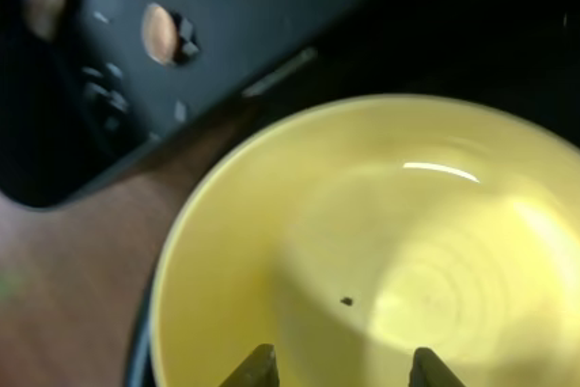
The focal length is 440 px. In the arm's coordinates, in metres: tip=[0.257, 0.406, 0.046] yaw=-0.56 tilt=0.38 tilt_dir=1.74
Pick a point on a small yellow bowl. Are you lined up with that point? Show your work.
Small yellow bowl: pixel (404, 226)
Where the gripper would land: (369, 304)
Gap right in the image ≈ 0.010 m
Gap up in the image ≈ 0.025 m
Image right, in the arm's axes = (cos(yaw), sin(yaw)) = (cos(-0.56), sin(-0.56)) = (0.847, -0.531)
Image up, in the arm's axes = (-sin(yaw), cos(yaw)) = (0.531, 0.847)
Move = gap right × image right + gap up × image up = 0.010 × (0.847, -0.531) + 0.025 × (0.531, 0.847) = (0.022, 0.016) m
Goal = tip + move = (0.257, 0.406) + (0.022, 0.016) = (0.279, 0.422) m
Distance to move = √(0.022² + 0.016²) = 0.027 m
Lined up (within 0.02 m)? 0.027 ≥ 0.02, so no
